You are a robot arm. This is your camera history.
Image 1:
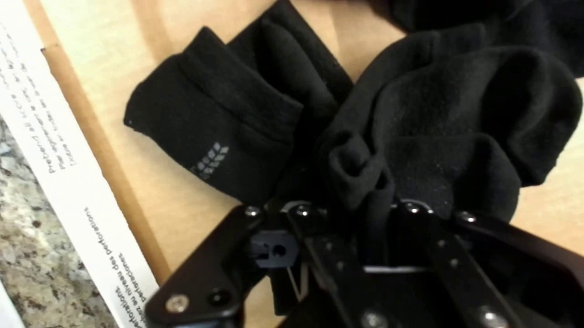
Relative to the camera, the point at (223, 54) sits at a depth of fifteen centimetres.
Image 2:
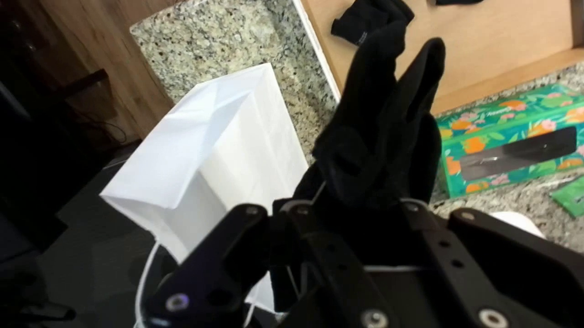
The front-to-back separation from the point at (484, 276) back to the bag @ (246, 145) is thirty-three centimetres.
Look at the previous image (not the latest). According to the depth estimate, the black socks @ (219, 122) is sixteen centimetres from the camera.
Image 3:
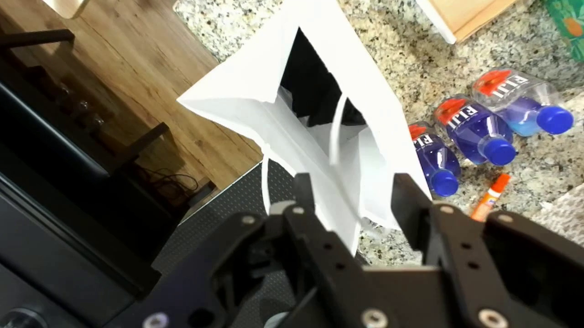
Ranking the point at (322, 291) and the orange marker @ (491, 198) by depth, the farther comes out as the orange marker @ (491, 198).
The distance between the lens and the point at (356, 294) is eight centimetres.
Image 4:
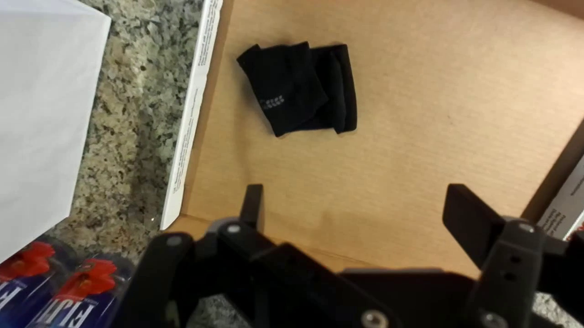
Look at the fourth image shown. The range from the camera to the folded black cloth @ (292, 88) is thirty-one centimetres.
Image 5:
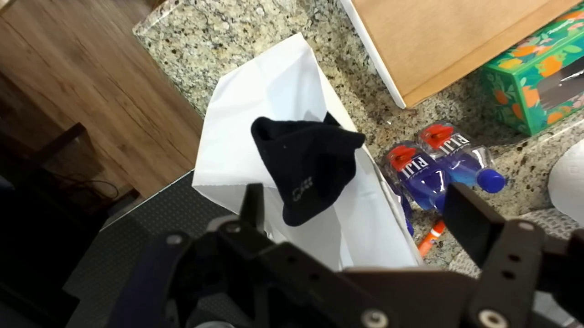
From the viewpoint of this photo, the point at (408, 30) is fifty-three centimetres away.
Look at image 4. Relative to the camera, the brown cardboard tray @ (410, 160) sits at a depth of thirty-six centimetres.
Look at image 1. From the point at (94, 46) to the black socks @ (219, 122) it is eight centimetres.
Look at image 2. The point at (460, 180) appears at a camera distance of fifty-nine centimetres.
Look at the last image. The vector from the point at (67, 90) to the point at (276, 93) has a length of one hundred thirty-three centimetres.
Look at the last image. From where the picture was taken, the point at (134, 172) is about one hundred fifty-three centimetres away.
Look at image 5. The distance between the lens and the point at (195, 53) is fifty-one centimetres.
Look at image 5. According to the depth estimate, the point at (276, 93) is thirty-seven centimetres from the camera.
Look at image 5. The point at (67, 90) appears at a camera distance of one hundred thirty-four centimetres.
